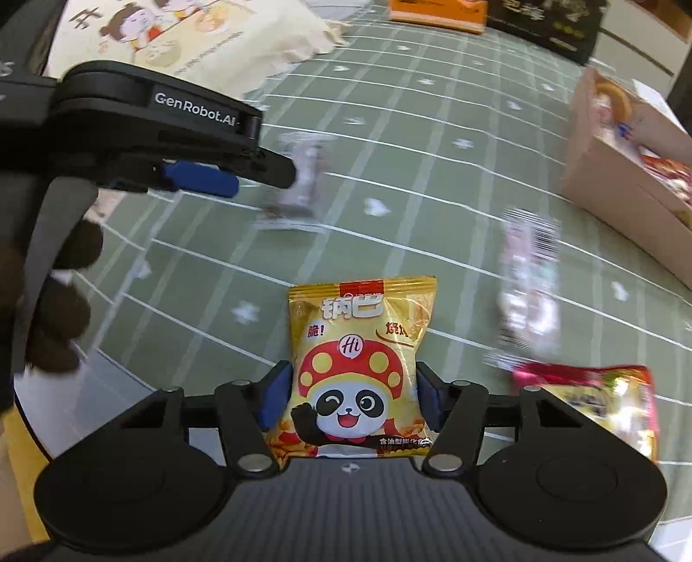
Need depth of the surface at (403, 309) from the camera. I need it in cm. About 13.7 centimeters
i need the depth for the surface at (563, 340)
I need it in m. About 0.167 meters
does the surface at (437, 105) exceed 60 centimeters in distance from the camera No
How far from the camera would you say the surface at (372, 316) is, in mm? About 133 millimeters
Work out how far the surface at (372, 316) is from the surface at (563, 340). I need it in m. About 0.130 meters
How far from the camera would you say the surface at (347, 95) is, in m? About 0.274 meters
